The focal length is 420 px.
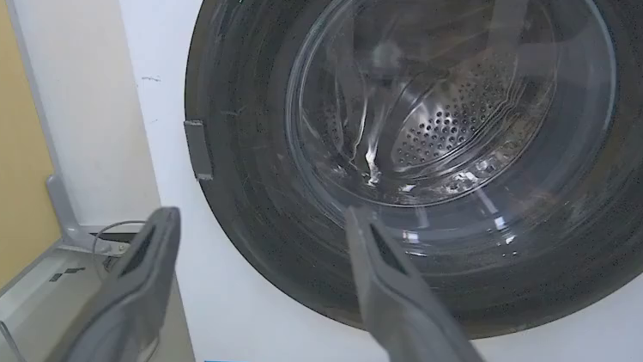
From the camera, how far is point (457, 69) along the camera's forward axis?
0.457 metres

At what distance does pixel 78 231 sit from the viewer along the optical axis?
3.481 ft

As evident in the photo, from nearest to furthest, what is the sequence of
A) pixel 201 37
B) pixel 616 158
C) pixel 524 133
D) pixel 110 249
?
1. pixel 201 37
2. pixel 616 158
3. pixel 524 133
4. pixel 110 249

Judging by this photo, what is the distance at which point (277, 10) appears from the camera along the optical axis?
14.70 inches

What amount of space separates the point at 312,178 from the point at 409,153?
4.61 inches

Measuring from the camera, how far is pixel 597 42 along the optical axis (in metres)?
0.404

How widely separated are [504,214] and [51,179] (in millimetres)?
1022

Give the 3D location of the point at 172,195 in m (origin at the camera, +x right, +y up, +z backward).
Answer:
(-0.169, -0.017, -0.461)

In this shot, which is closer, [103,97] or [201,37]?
[201,37]

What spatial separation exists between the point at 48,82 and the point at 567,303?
3.611 ft

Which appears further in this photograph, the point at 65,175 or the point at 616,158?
the point at 65,175

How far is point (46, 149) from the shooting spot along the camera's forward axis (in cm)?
98.8

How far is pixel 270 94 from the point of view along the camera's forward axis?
16.48 inches

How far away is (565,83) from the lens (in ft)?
1.474

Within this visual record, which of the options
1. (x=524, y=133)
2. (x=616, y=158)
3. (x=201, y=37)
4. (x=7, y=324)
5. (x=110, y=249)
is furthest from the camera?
(x=110, y=249)

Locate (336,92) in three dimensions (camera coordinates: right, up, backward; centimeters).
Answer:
(1.5, 9.4, -45.7)

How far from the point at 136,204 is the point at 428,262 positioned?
0.873 m

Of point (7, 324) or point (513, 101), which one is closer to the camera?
point (513, 101)

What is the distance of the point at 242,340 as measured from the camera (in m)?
0.551

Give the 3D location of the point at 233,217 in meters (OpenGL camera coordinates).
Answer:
(-0.094, -0.039, -0.436)

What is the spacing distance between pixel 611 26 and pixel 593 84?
0.053 meters

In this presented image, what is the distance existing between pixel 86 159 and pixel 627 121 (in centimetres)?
108.9

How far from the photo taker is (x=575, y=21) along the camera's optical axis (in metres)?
0.401
